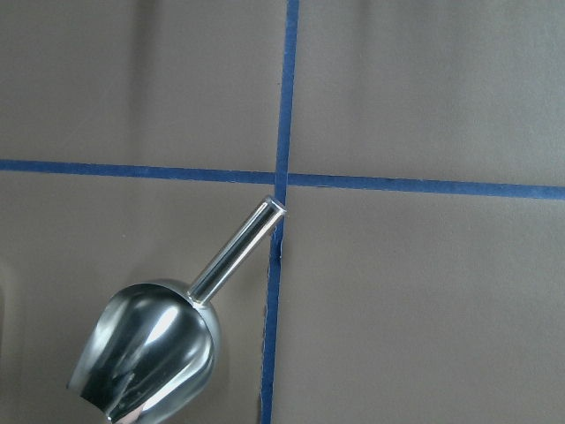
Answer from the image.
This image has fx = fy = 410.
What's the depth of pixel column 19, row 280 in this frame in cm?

~36.4 cm

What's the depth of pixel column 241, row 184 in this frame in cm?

~34.5 cm

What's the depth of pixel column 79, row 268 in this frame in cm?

~35.8 cm

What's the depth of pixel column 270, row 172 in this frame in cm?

~34.2 cm

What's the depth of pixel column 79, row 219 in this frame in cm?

~35.9 cm

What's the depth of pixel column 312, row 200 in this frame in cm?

~33.8 cm

